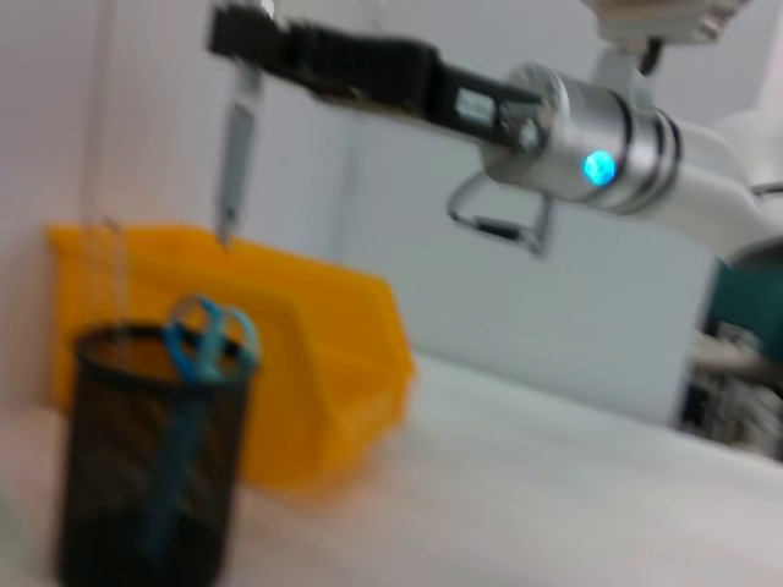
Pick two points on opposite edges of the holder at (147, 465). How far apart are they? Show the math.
Actual size ≈ 7.0 cm
Edge pixels: (69, 453), (236, 467)
Size in pixels = √((236 - 69)² + (467 - 453)²) = 168 px
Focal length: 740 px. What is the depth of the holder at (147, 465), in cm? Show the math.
Depth = focal length × actual size / size in pixels = 740 × 7.0 / 168 = 30.8 cm
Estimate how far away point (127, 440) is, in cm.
31.0
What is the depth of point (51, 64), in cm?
44.6
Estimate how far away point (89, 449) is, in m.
0.314
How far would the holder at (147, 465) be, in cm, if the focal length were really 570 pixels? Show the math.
Depth = focal length × actual size / size in pixels = 570 × 7.0 / 168 = 23.8 cm
